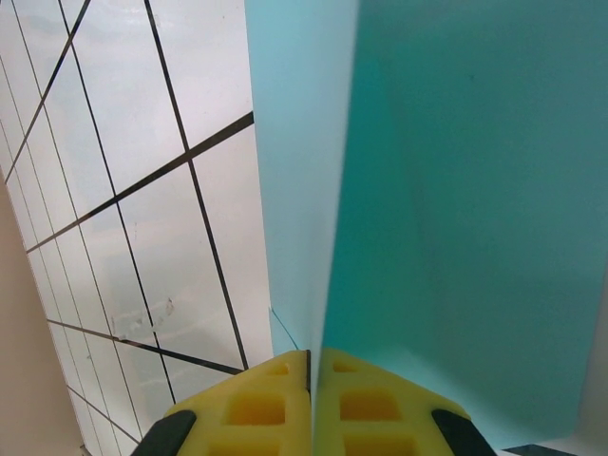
(1) distance from camera to pixel (x=34, y=257) in centimetres?
Solution: 49.1 cm
(2) distance from camera to pixel (x=431, y=341) in centimetres?
Solution: 9.6 cm
(3) distance from camera to pixel (x=43, y=427) in centimetres?
Solution: 55.2 cm
(4) distance from camera to pixel (x=541, y=294) in centimetres?
Solution: 7.7 cm
(5) distance from camera to pixel (x=383, y=95) in centimetres?
Solution: 9.1 cm
(6) distance from camera to pixel (x=497, y=169) in centimetres?
Solution: 7.7 cm
(7) Find the depth of pixel (x=346, y=66). [centimetres]
Solution: 9.5 cm
